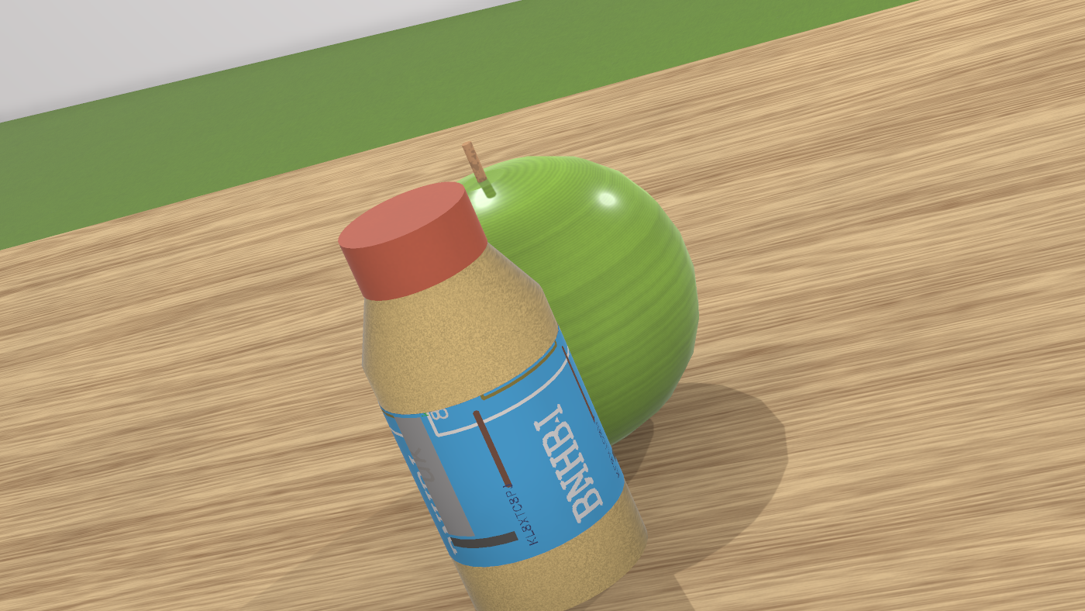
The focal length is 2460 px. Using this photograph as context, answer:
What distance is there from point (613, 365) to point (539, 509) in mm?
55

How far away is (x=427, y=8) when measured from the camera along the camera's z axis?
525.6cm

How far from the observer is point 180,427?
753mm

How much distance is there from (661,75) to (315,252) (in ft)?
0.463

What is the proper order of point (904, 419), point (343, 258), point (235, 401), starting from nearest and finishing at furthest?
point (904, 419), point (235, 401), point (343, 258)

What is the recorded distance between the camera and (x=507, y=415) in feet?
1.743

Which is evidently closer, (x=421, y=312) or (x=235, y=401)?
(x=421, y=312)

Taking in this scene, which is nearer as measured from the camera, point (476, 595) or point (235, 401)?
point (476, 595)

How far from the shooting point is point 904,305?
624mm

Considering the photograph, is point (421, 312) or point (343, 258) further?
point (343, 258)

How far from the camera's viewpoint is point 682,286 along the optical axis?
0.597m

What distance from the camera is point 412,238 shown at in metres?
0.523

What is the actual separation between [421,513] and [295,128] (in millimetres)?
4318

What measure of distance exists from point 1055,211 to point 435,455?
196 mm

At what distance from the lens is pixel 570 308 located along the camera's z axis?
22.67 inches

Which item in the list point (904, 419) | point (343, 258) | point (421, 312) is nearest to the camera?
point (421, 312)

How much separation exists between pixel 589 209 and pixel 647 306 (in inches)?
1.06

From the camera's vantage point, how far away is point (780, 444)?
0.580m

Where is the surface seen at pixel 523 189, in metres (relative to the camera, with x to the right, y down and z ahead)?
(-0.005, -0.028, 0.590)

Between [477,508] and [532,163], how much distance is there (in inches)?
4.03

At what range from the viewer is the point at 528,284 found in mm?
540

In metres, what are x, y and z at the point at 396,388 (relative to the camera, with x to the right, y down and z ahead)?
(-0.032, 0.018, 0.533)

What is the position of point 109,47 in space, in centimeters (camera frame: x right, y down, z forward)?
(-101.5, -60.4, 577.8)
